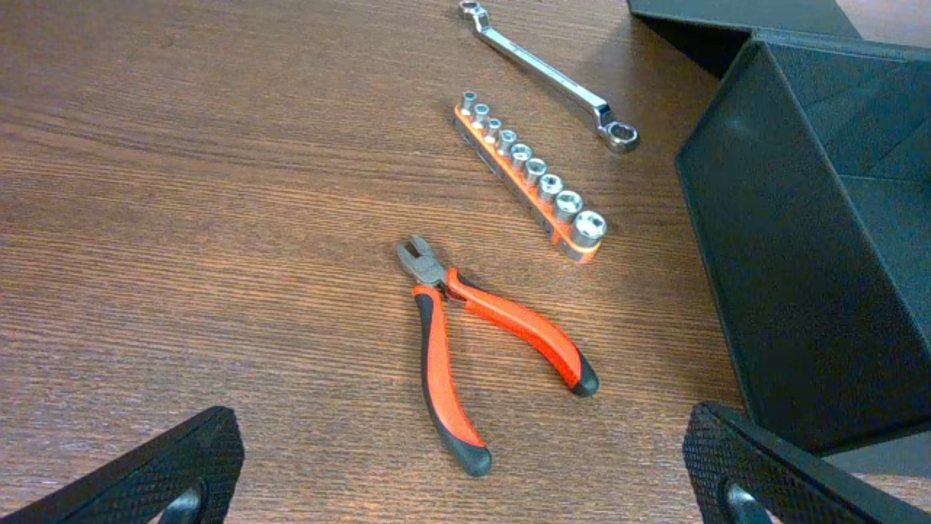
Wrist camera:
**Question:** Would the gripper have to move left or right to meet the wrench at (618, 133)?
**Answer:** right

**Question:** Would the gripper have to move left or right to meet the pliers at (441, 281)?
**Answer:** left

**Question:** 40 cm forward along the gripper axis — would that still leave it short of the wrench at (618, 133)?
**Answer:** No

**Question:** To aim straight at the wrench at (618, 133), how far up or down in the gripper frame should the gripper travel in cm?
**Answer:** 1.6 up

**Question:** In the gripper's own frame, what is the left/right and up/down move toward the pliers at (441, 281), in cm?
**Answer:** 1.1 left / 3.0 down

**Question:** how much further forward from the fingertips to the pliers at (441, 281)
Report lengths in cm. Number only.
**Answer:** 11.9

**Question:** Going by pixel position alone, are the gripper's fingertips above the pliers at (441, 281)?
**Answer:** No

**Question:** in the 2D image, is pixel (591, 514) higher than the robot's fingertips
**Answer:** No

